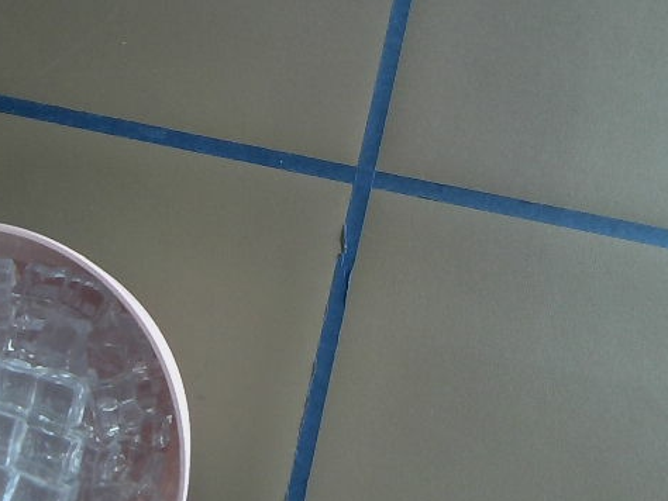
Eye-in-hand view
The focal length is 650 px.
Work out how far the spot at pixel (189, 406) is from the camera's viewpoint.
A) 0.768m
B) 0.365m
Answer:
B) 0.365m
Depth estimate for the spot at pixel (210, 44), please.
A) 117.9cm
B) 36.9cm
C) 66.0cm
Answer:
B) 36.9cm
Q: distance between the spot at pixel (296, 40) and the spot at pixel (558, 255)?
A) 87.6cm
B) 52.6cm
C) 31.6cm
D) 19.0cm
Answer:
D) 19.0cm
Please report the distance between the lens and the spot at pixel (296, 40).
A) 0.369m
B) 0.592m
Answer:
A) 0.369m
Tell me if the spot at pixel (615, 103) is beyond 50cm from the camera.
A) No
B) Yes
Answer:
A) No
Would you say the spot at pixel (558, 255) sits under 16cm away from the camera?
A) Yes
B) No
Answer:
B) No
